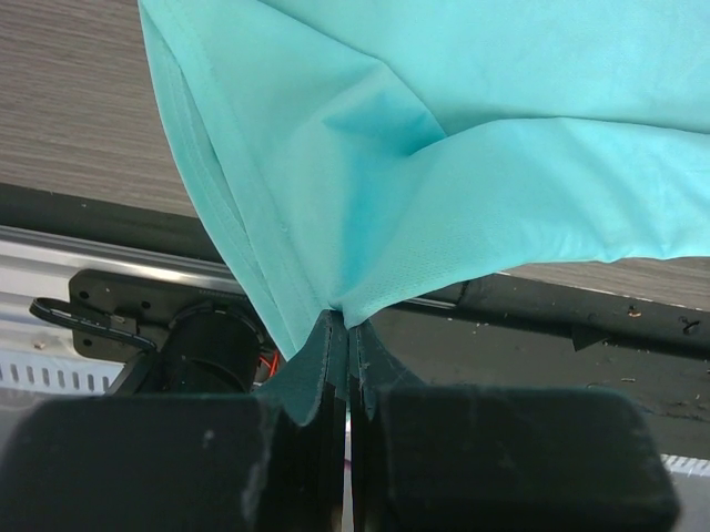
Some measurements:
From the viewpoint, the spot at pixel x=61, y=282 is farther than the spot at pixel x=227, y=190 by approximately 6 cm.
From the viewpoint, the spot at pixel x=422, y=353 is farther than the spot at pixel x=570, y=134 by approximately 8 cm.
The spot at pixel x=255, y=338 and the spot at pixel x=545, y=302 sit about 21 cm from each other.
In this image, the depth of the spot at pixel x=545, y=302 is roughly 33 cm.
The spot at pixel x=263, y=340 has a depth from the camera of 31 cm.
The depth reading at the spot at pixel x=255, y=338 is 30 cm.
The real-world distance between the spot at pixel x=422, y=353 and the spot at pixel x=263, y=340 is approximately 12 cm.
